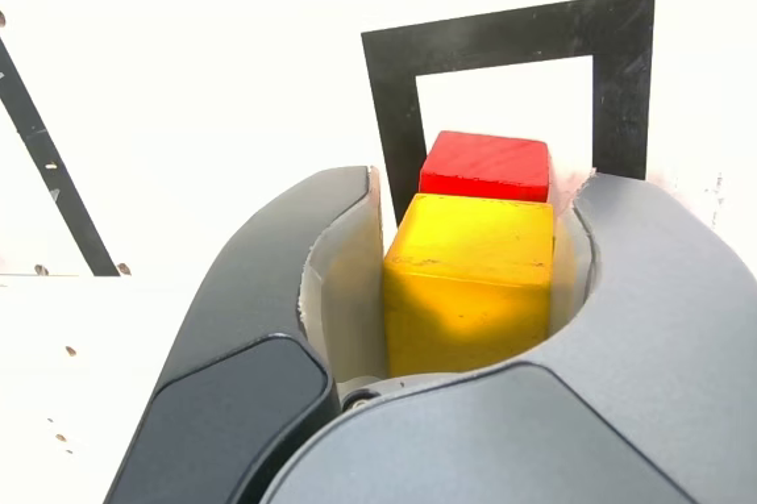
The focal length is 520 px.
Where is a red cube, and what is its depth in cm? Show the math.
Pixel: (486, 167)
Endpoints: (424, 161), (549, 171)
Size in the image = sqrt((549 - 424)^2 + (171 - 161)^2) = 125 px
Actual size: about 4.1 cm
Depth = focal length * actual size / size in the image = 520 * 4.1 / 125 = 17.1 cm
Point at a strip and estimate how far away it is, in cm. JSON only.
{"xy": [28, 141], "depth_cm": 26.0}
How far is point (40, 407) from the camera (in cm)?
39.3
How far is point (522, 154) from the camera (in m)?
0.18
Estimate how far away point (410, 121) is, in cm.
20.0
